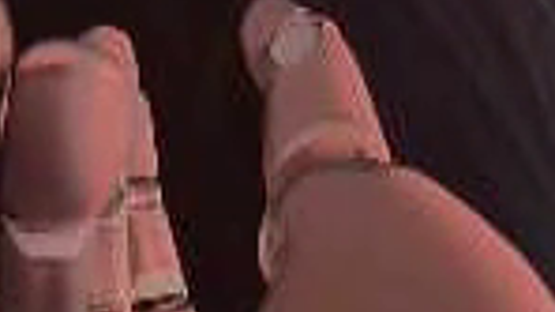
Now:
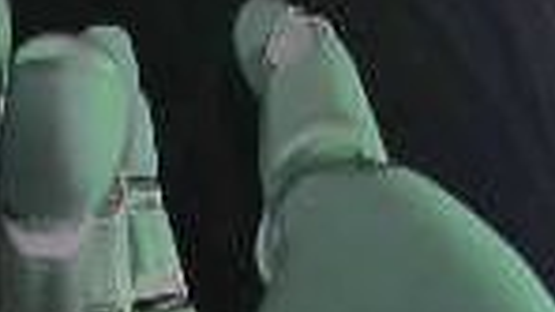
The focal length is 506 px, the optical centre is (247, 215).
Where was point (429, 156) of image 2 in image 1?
[431, 154]
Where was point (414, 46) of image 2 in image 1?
[413, 50]
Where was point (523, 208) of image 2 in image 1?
[524, 207]
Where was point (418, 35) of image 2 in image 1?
[417, 39]
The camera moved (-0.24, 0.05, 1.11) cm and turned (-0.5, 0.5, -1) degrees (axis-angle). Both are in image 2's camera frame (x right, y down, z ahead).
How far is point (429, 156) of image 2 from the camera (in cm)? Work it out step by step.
Match in image 1: (431, 154)
Lens distortion: too large to triangulate
Estimated depth ≈ 100.4 cm
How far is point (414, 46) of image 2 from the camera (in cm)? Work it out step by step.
Match in image 1: (413, 50)
Lens distortion: too large to triangulate
Estimated depth ≈ 101.6 cm
